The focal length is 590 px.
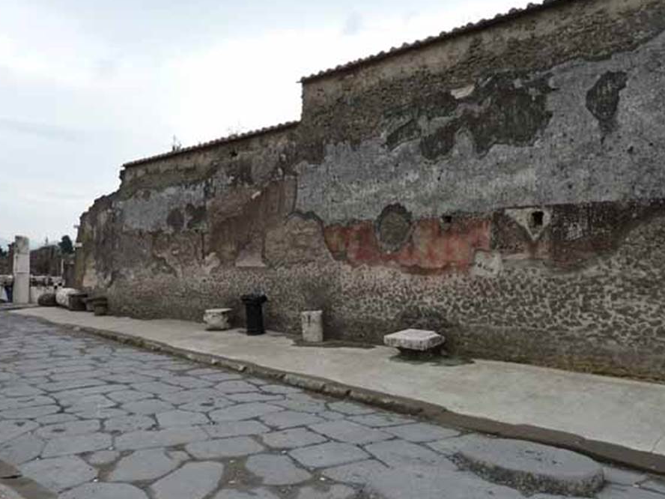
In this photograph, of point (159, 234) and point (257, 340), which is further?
point (159, 234)

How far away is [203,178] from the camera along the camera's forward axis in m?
10.4

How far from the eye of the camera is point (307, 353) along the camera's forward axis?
7.02 meters

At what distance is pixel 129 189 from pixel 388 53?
682 centimetres

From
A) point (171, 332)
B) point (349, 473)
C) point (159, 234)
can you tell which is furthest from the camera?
point (159, 234)

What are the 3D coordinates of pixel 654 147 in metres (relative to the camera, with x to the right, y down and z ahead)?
(2.92, -0.92, 5.41)

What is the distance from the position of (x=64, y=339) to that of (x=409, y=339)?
18.1 ft

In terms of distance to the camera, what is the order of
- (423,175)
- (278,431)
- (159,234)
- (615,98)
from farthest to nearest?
1. (159,234)
2. (423,175)
3. (615,98)
4. (278,431)

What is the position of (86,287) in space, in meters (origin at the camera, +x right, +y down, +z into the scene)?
(-5.60, 0.86, 13.39)

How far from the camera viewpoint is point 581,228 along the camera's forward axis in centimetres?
580

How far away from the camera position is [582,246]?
5.79 m

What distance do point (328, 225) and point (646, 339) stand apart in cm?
422

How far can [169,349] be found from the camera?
7.65m

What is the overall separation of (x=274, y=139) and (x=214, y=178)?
1611 millimetres

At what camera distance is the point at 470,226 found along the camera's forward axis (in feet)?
21.9

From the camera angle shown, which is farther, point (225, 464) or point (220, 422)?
point (220, 422)

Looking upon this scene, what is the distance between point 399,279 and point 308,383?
2.21 metres

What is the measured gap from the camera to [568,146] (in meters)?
5.95

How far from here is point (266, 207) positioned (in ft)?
30.1

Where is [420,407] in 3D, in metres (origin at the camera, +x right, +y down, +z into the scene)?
(0.70, 1.26, 4.72)

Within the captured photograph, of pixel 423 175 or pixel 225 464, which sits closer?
pixel 225 464

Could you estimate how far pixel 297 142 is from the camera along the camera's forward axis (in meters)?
8.73

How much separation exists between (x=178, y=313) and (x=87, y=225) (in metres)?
4.48
